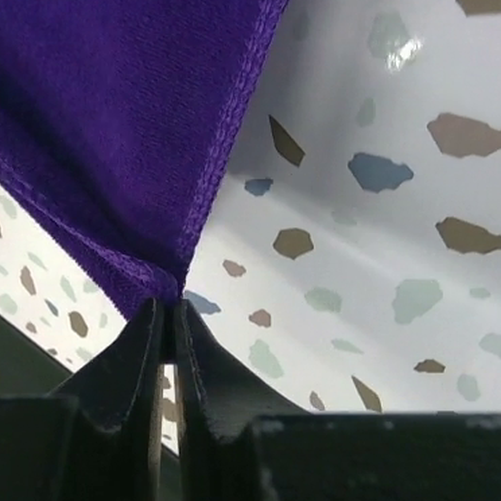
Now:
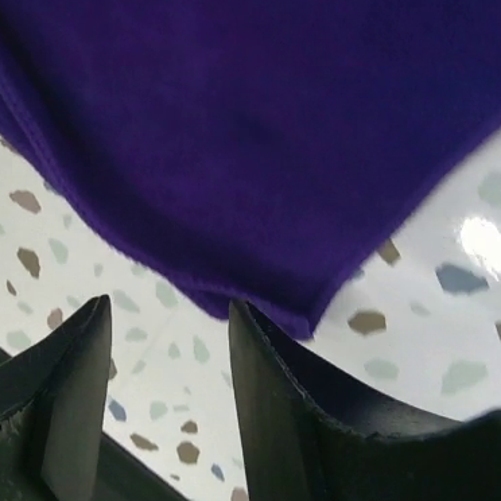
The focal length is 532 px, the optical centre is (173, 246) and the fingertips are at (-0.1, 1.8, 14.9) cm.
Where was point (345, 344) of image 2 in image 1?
[279, 272]
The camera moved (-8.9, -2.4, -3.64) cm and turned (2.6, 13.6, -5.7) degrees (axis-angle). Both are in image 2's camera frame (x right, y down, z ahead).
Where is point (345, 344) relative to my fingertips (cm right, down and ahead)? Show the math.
Match in image 1: (279, 272)
Lens distortion: small
Corrected for the turn = (279, 272) rotated by (-2.6, -13.6, 5.7) degrees = (147, 300)
Parallax in x = 147 − 345 = -198 px
Pixels from centre = 147 − 173 = -26 px
Depth = (focal length × move right − pixels from centre × move ahead) ÷ parallax = (532 × (-8.9) − (-26) × (-3.64)) ÷ (-198) = (-4734.8 − 94.64) ÷ (-198) = -4829.44 ÷ (-198) = 24.4 cm
Right of the camera = (x − centre x) × depth ÷ focal length = (345 − 173) × 24.4 ÷ 532 = 7.9 cm
Down from the camera = (y − centre y) × depth ÷ focal length = (344 − 246) × 24.4 ÷ 532 = 4.5 cm
Offset = (right, down, depth) − fingertips = (7.9, 4.5, 24.4) − (-0.1, 1.8, 14.9) = (8.0, 2.7, 9.5) cm
Between the fingers? no
